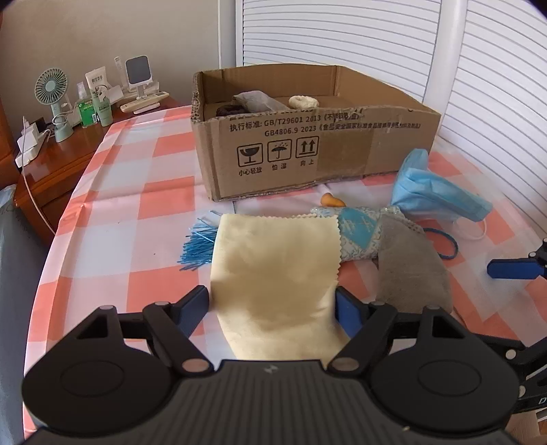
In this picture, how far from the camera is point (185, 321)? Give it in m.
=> 0.103
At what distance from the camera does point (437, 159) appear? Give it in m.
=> 0.288
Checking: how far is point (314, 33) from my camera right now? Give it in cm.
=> 52.6
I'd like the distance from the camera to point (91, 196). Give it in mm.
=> 220
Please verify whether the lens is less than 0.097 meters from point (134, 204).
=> no
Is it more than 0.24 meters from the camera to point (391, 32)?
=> yes
